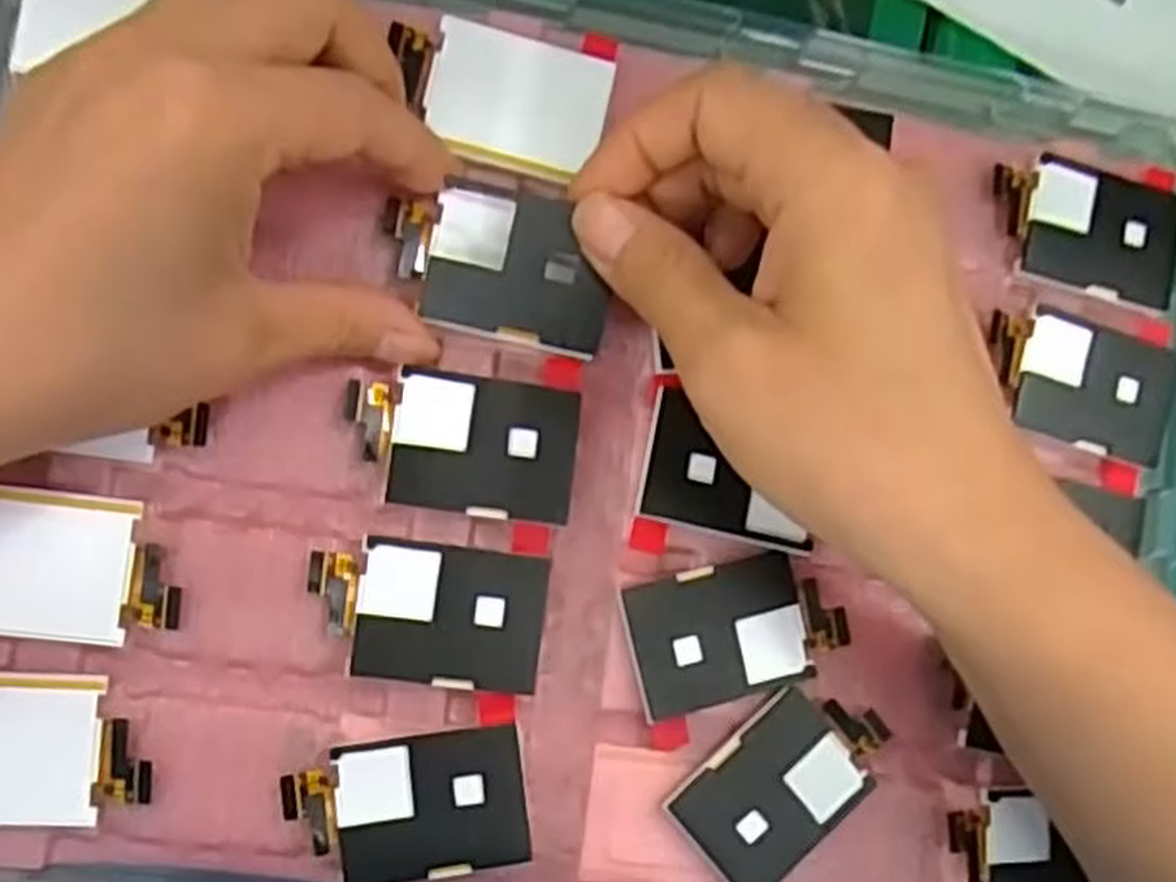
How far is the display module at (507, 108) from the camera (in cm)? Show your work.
Opposite edges: (429, 78), (604, 128)
True span ≈ 4.7 cm
Apparent span = √((604 − 429)² + (128 − 78)²) = 182 px
Focal length ≈ 1010 px
Distance = focal length × true span / apparent span = 1010 × 4.7 / 182 = 26.1 cm
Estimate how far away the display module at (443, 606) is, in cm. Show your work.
Opposite edges: (307, 586), (546, 612)
True span ≈ 6.0 cm
Apparent span = √((546 − 307)² + (612 − 586)²) = 240 px
Distance = focal length × true span / apparent span = 1010 × 6.0 / 240 = 25.2 cm
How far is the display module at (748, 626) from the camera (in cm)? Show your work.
Opposite edges: (634, 668), (843, 611)
True span ≈ 5.6 cm
Apparent span = √((843 − 634)² + (668 − 611)²) = 217 px
Distance = focal length × true span / apparent span = 1010 × 5.6 / 217 = 26.1 cm
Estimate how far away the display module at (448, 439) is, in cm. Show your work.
Opposite edges: (345, 405), (579, 433)
True span ≈ 5.9 cm
Apparent span = √((579 − 345)² + (433 − 405)²) = 236 px
Distance = focal length × true span / apparent span = 1010 × 5.9 / 236 = 25.2 cm
